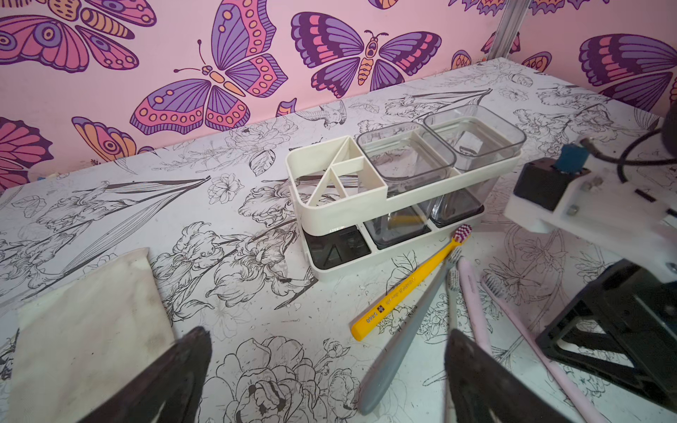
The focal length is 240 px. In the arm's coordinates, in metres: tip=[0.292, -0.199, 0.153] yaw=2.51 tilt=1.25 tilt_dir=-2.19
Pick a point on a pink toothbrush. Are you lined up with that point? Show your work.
Pink toothbrush: pixel (469, 279)
Going straight down, the gripper lands at: (336, 400)
Error right in the picture ≈ 0.146 m
Error up in the picture ≈ 0.095 m
Picture right, in the arm's axes = (cos(yaw), sin(yaw)) = (cos(2.51), sin(2.51)) = (-0.807, 0.590)
Picture up, in the arm's axes = (-sin(yaw), cos(yaw)) = (-0.590, -0.807)
Move = error right * picture right + error up * picture up = 0.146 * (-0.807, 0.590) + 0.095 * (-0.590, -0.807) = (-0.174, 0.009) m
Goal = tip + move = (0.292, -0.199) + (-0.174, 0.009) = (0.118, -0.190) m
Distance to move = sqrt((-0.174)^2 + 0.009^2) = 0.174 m
Lined up (within 0.02 m)? 0.174 >= 0.02, so no
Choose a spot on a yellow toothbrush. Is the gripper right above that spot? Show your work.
Yellow toothbrush: pixel (370, 319)
Going straight down, the gripper lands at: (336, 400)
Error right in the picture ≈ 0.034 m
Error up in the picture ≈ 0.056 m
Picture right, in the arm's axes = (cos(yaw), sin(yaw)) = (cos(2.51), sin(2.51)) = (-0.807, 0.590)
Picture up, in the arm's axes = (-sin(yaw), cos(yaw)) = (-0.590, -0.807)
Move = error right * picture right + error up * picture up = 0.034 * (-0.807, 0.590) + 0.056 * (-0.590, -0.807) = (-0.060, -0.025) m
Goal = tip + move = (0.292, -0.199) + (-0.060, -0.025) = (0.232, -0.224) m
Distance to move = sqrt((-0.060)^2 + (-0.025)^2) = 0.065 m
Lined up (within 0.02 m)? 0.065 >= 0.02, so no
